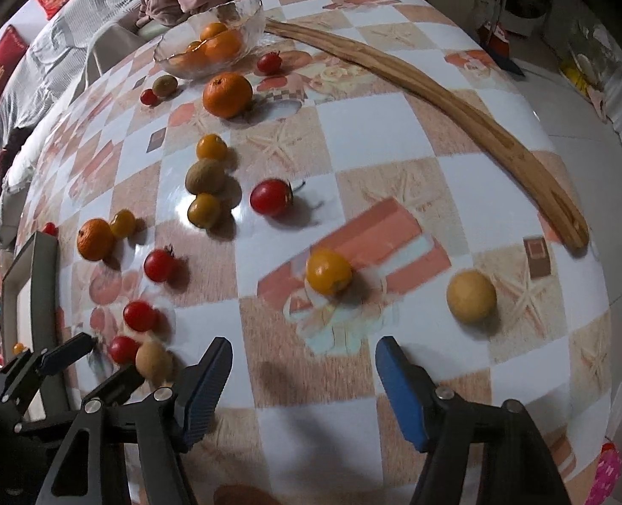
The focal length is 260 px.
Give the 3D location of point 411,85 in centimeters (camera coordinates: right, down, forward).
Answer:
(7.2, -12.1, 15.0)

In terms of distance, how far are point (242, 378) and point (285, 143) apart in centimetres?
14.8

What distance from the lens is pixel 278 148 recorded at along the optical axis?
0.537ft

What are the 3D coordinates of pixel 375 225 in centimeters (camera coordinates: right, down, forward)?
(3.5, -1.5, 13.8)

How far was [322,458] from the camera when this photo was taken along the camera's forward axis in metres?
0.109

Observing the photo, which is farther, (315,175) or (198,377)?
(315,175)

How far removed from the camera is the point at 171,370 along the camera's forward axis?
12.9 centimetres

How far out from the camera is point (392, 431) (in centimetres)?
10.8

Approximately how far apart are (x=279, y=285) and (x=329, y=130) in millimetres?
106

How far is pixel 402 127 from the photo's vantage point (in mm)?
152

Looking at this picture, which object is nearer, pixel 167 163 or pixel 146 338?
pixel 146 338

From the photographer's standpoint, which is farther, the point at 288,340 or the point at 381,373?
the point at 288,340

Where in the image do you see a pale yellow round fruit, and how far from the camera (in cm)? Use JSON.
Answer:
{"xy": [471, 296], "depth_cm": 10.0}

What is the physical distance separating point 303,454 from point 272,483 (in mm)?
31

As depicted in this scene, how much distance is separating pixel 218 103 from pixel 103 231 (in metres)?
0.132

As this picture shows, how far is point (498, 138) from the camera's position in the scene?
0.412 feet

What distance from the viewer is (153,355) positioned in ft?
0.397

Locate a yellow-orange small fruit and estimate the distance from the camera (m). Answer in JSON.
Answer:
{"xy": [329, 271], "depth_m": 0.119}

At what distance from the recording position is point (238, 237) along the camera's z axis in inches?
5.96
